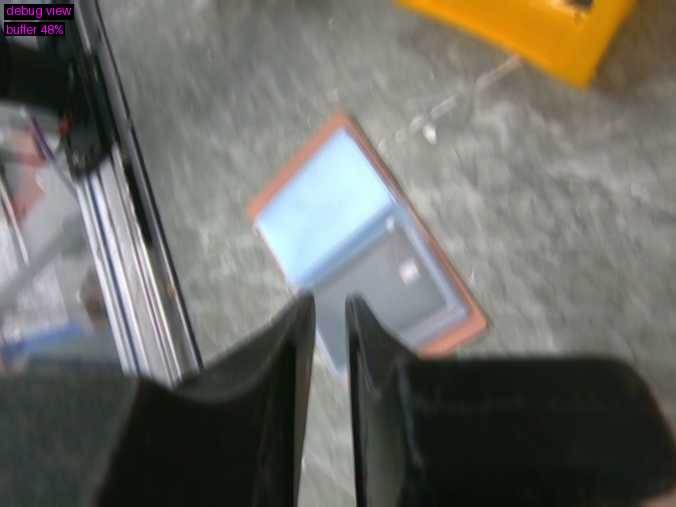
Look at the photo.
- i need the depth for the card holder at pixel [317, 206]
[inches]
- 10.6 inches
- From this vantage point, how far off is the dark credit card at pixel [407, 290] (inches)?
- 9.3 inches
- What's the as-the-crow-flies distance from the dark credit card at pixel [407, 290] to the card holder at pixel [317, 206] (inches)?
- 3.2 inches
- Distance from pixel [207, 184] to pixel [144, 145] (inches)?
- 3.9 inches
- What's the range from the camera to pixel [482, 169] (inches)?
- 8.8 inches
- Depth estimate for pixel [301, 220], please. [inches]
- 10.9 inches
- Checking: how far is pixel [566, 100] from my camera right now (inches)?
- 7.9 inches
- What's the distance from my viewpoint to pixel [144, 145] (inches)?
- 15.4 inches
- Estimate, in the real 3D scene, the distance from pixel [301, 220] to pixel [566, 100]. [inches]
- 6.5 inches
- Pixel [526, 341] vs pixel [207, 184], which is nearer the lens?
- pixel [526, 341]
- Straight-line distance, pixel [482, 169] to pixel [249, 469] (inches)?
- 7.9 inches
